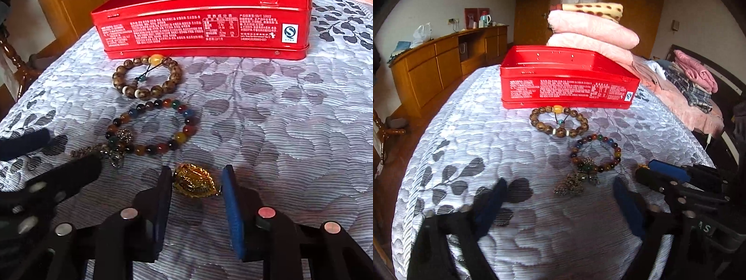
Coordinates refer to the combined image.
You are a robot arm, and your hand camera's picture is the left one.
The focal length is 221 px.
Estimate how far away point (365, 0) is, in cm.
48.9
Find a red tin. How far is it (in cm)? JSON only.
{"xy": [204, 28], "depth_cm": 20.5}
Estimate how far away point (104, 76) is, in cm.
24.4
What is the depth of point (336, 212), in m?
0.10
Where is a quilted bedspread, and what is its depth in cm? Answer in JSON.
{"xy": [322, 129], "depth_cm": 14.0}
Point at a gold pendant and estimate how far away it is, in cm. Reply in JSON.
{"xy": [194, 184], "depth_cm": 12.4}
